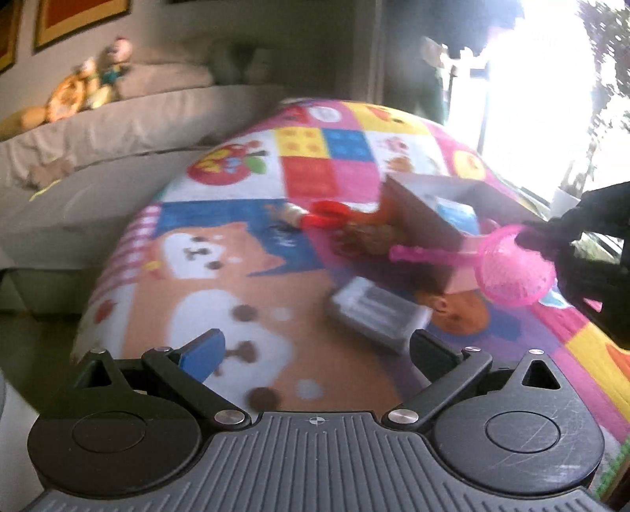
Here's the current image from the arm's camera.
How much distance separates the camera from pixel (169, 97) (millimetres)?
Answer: Somewhere near 991 millimetres.
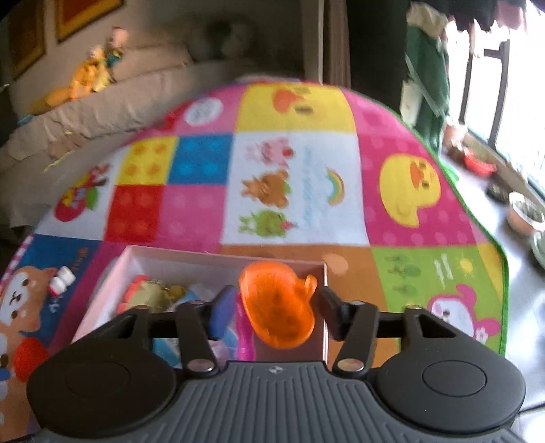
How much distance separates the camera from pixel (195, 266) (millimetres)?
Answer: Somewhere near 224 millimetres.
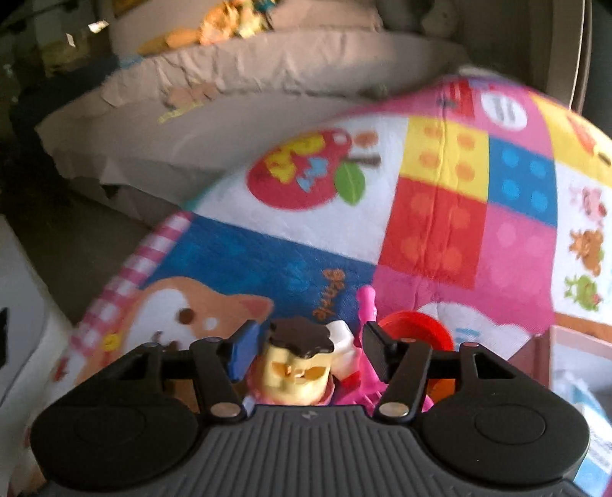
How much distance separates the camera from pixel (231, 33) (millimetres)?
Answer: Somewhere near 999 millimetres.
